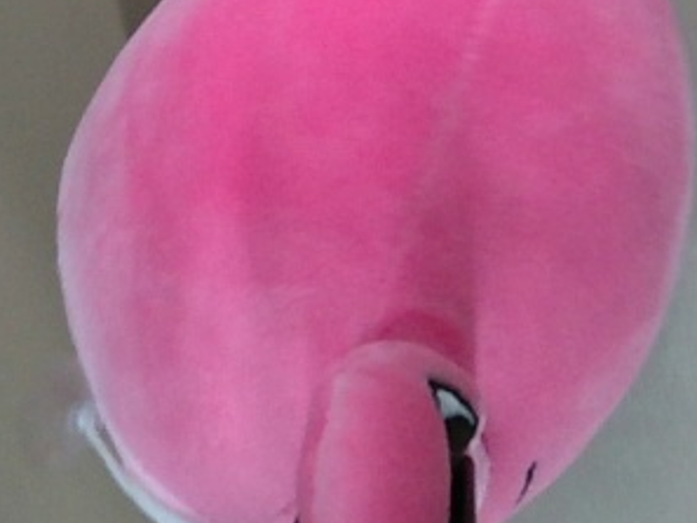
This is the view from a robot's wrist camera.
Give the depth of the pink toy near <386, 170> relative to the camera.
about 167 mm
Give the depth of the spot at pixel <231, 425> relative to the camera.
about 171 mm
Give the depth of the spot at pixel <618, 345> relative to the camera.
about 188 mm
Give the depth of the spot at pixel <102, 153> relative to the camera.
about 193 mm
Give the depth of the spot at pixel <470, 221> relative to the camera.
about 166 mm
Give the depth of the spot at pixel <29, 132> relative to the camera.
about 311 mm
